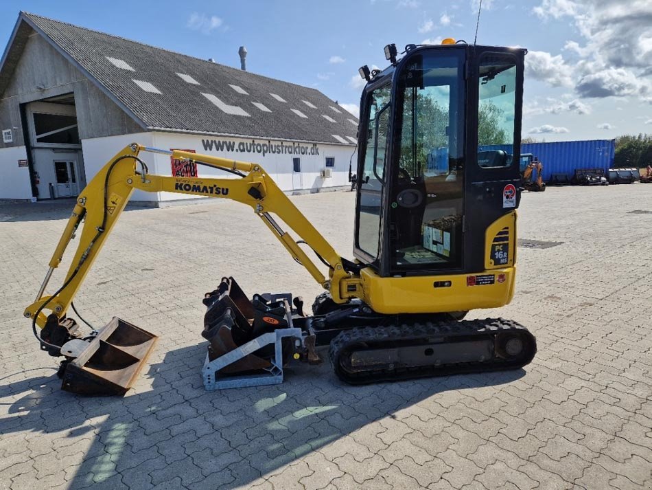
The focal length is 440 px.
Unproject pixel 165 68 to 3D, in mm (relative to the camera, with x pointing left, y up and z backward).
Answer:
(8812, 9657, -23953)

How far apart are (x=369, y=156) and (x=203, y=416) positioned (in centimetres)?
291

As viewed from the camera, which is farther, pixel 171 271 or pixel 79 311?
pixel 171 271

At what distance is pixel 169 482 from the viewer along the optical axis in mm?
2850

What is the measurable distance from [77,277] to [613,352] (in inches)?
214

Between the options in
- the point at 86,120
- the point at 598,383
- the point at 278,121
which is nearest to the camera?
the point at 598,383

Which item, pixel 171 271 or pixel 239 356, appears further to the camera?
pixel 171 271

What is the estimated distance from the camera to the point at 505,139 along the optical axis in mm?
3943

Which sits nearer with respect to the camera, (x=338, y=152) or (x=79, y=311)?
(x=79, y=311)

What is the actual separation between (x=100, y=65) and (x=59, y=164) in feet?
26.6

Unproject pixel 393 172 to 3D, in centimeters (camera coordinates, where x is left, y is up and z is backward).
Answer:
(-60, 65, -390)

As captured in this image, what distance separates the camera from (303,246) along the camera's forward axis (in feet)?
34.4

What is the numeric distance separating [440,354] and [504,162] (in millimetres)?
1835

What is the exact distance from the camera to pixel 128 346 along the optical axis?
4.75m

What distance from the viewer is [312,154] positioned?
27.7 m

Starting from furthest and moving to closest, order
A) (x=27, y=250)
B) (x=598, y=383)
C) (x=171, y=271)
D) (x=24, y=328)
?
1. (x=27, y=250)
2. (x=171, y=271)
3. (x=24, y=328)
4. (x=598, y=383)

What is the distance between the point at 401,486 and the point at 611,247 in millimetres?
9501

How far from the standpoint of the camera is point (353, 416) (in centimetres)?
354

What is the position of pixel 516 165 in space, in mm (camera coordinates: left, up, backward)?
(-1716, 717, -3941)

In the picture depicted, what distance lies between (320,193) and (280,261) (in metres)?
19.4

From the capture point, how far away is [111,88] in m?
18.8

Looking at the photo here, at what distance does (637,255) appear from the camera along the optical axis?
29.8 ft

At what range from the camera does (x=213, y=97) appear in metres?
23.8
